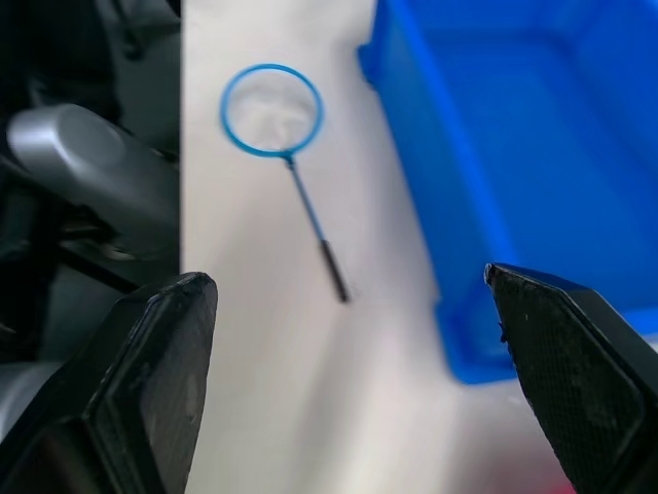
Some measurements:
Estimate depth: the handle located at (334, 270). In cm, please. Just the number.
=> 25
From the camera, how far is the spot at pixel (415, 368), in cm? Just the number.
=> 23
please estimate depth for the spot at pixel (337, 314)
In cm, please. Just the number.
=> 24
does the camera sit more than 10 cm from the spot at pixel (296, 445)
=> Yes.
